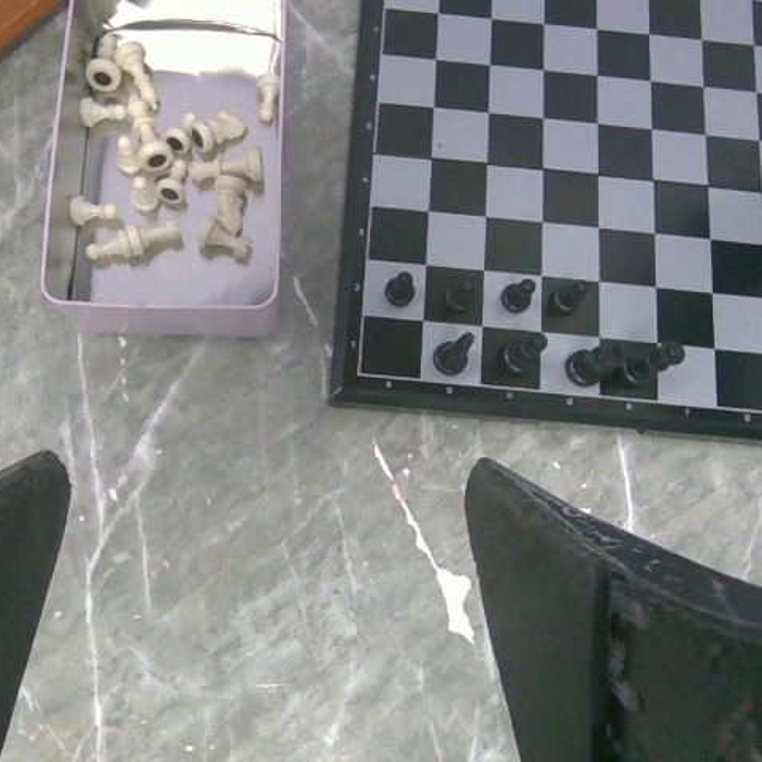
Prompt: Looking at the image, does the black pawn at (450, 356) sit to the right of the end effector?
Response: yes

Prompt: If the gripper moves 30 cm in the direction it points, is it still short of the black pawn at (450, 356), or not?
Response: no

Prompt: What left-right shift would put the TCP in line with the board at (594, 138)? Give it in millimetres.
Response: 176 mm to the right or so.

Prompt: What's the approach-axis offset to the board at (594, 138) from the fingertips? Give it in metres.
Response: Estimated 0.275 m.

